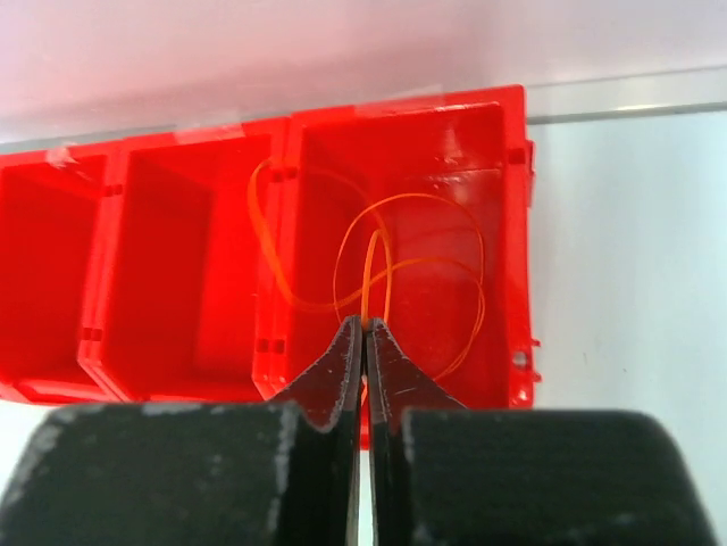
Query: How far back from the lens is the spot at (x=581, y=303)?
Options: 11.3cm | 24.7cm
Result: 24.7cm
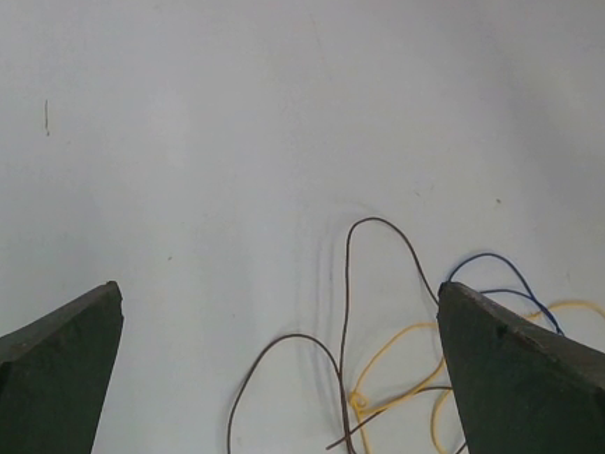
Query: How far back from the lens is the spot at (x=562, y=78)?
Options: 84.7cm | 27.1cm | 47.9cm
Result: 47.9cm
